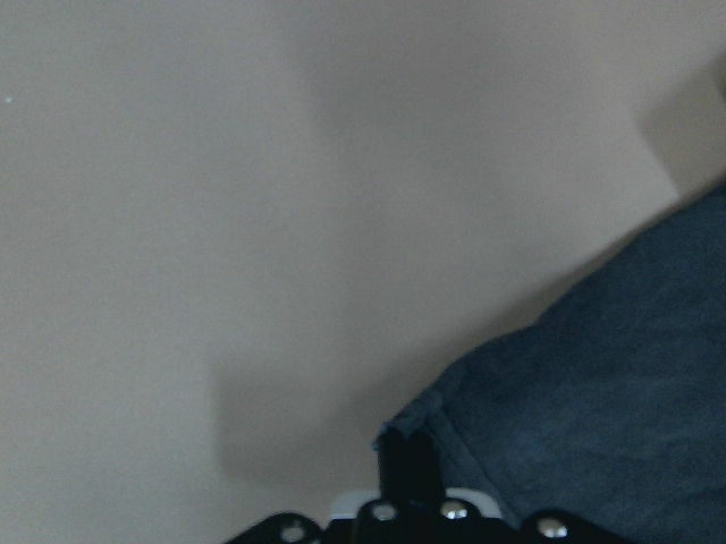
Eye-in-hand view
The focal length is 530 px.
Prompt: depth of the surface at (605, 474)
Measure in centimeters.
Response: 16.3 centimeters.

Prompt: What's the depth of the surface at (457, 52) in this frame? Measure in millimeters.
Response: 161 millimeters.

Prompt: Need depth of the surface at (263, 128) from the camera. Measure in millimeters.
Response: 150 millimeters.

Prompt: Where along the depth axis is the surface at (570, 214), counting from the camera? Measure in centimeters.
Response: 16.0 centimeters.

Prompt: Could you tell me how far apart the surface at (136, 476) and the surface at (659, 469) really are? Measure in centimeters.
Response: 15.3 centimeters.

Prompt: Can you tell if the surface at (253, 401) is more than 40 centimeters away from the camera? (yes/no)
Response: No.

